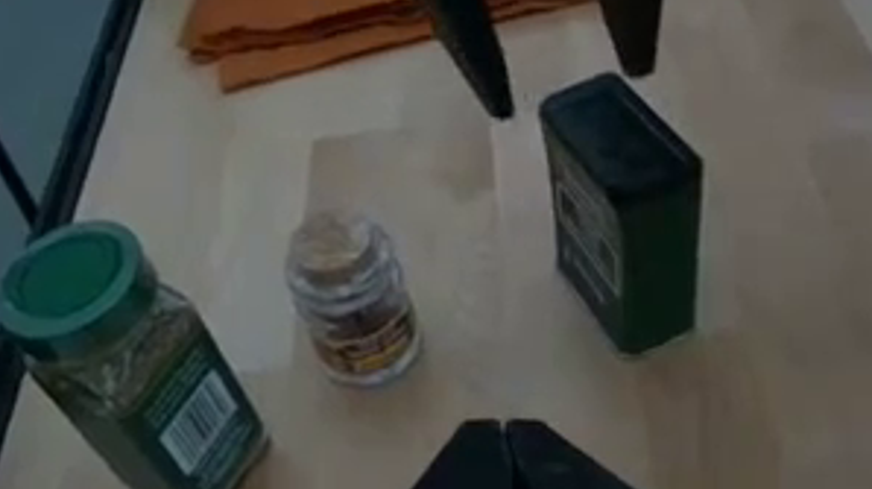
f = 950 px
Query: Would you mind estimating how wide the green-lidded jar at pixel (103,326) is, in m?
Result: 0.050
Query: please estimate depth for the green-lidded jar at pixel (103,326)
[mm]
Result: 264
